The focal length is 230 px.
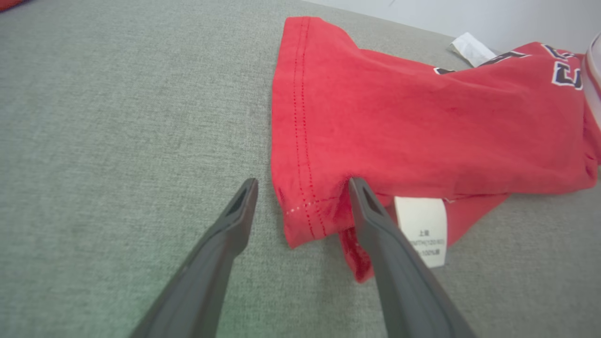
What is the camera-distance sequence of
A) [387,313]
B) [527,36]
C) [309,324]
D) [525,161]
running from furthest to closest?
[527,36], [525,161], [309,324], [387,313]

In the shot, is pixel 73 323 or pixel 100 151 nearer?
pixel 73 323

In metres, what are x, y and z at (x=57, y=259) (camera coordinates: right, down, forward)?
(-0.102, 0.034, 0.090)

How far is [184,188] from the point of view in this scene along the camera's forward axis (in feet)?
0.37

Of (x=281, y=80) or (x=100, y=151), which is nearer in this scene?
(x=100, y=151)

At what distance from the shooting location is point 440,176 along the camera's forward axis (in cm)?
12.5

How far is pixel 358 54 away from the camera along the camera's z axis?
0.16 metres

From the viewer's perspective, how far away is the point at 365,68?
0.16 meters

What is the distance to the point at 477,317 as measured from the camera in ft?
0.37

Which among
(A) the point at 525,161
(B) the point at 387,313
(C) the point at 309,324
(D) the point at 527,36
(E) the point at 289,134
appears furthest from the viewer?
(D) the point at 527,36

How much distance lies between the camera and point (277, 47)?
7.67 inches

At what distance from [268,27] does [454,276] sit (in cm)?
24.6

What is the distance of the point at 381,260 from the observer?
7.3 centimetres

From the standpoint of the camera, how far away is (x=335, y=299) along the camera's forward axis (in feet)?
0.34

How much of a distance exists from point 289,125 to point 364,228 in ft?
0.25

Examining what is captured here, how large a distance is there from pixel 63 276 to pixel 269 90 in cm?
14.5

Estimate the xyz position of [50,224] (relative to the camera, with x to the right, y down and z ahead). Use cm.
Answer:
(-11.1, 2.0, 9.5)

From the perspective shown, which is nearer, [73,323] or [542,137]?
[73,323]

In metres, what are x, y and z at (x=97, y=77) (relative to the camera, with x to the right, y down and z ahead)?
(-0.129, -0.064, 0.139)

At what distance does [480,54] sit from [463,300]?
0.936 feet

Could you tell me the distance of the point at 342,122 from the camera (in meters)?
0.14

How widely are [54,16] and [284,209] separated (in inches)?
10.08

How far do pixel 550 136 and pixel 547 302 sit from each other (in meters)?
0.12
